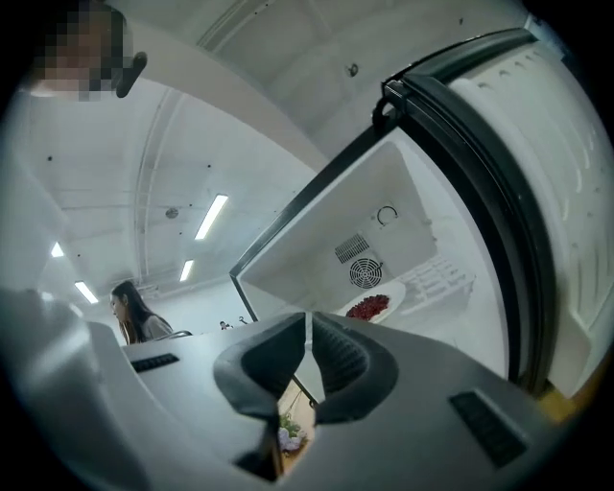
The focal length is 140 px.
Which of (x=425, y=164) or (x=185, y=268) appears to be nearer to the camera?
(x=425, y=164)

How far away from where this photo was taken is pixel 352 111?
239.3 cm

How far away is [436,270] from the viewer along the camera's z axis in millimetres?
204

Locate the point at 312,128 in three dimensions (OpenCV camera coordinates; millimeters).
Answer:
(104, -2343, 2472)

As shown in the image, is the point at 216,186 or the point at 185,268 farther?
the point at 185,268

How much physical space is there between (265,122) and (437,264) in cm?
119.3

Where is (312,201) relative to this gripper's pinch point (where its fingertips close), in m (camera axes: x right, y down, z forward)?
(0.013, -0.106, 0.072)

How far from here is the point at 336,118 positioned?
8.022 ft

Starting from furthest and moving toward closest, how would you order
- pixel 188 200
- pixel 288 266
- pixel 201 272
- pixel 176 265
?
pixel 201 272
pixel 176 265
pixel 188 200
pixel 288 266

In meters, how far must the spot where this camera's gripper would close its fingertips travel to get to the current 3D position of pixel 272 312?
0.23

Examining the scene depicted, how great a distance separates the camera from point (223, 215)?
3.38m

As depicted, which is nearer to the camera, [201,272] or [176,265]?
[176,265]

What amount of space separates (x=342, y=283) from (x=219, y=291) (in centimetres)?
551.0

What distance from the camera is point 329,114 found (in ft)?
7.57

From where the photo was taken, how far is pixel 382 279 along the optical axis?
0.32 m

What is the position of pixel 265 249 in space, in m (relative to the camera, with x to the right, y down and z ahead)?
(-0.069, 0.010, 0.232)

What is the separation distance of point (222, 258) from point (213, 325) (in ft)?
7.66

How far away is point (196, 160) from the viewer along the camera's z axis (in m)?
1.83

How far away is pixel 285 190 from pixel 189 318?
509.7cm

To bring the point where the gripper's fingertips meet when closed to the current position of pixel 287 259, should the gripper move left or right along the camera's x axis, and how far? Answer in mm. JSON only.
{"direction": "left", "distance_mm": 40}

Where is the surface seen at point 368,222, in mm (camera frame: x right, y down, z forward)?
(149, -52, 330)

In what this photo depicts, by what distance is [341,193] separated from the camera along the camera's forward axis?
181 millimetres

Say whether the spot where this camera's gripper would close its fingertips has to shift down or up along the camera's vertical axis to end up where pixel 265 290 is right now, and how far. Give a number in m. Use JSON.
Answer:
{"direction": "down", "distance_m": 0.055}

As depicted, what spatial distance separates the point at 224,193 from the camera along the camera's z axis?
9.408 ft

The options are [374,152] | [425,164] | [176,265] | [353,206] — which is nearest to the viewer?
[425,164]

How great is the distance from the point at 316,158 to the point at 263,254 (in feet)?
5.22

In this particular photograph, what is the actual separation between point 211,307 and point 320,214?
5.56 metres
